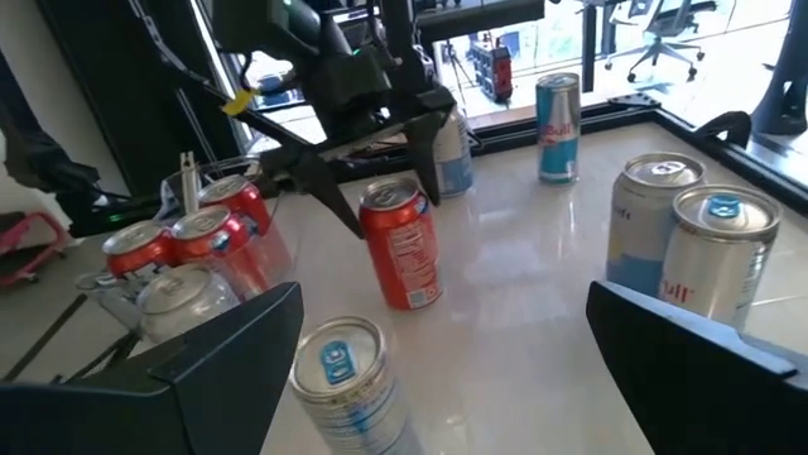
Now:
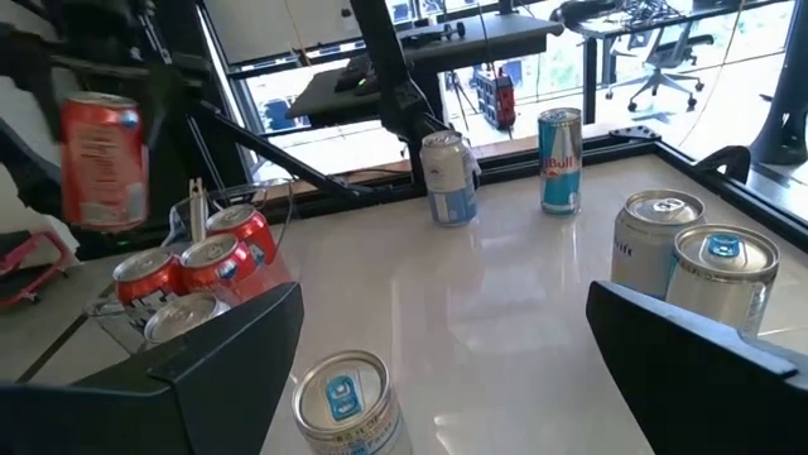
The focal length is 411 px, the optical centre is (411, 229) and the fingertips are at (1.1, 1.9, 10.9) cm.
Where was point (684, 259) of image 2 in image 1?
[684, 221]
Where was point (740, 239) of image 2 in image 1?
[741, 199]
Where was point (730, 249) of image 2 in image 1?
[730, 209]
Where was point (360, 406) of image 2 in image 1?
[355, 370]
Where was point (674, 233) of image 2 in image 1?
[674, 195]
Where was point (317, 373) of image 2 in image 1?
[312, 339]
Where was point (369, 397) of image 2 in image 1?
[363, 362]
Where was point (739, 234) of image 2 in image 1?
[739, 194]
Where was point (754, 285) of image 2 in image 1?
[754, 244]
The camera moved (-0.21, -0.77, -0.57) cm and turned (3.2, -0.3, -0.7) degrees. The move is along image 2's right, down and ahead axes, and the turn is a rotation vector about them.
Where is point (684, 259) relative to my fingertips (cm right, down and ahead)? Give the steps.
In image 1: (684, 221)
Lens distortion: small
Corrected for the turn = (684, 221) rotated by (-3.2, 0.3, 0.7) degrees = (687, 247)
Disparity in y = 247 - 259 = -12 px
Pixels from centre = 247 - 229 = 18 px
Depth = (focal length · move down - pixels from centre · move ahead) / disparity = (411 · (-0.77) - 18 · (-0.57)) / (-12) = (-316.47 - (-10.26)) / (-12) = -306.21 / (-12) = 25.5 cm
Right of the camera ≈ 17.1 cm
Down from the camera ≈ 1.9 cm
Offset = (right, down, depth) - fingertips = (17.1, 1.9, 25.5) - (1.1, 1.9, 10.9) = (16.0, 0.0, 14.6) cm
Between the fingers? no
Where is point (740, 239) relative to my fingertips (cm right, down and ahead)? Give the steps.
In image 1: (741, 199)
Lens distortion: small
Corrected for the turn = (741, 199) rotated by (-3.2, 0.3, 0.7) degrees = (744, 226)
Disparity in y = 226 - 239 = -13 px
Pixels from centre = 226 - 229 = -3 px
Depth = (focal length · move down - pixels from centre · move ahead) / disparity = (411 · (-0.77) - (-3) · (-0.57)) / (-13) = (-316.47 - 1.71) / (-13) = -318.18 / (-13) = 24.5 cm
Right of the camera ≈ 19.9 cm
Down from the camera ≈ 0.6 cm
Offset = (right, down, depth) - fingertips = (19.9, 0.6, 24.5) - (1.1, 1.9, 10.9) = (18.8, -1.3, 13.6) cm
Between the fingers? no
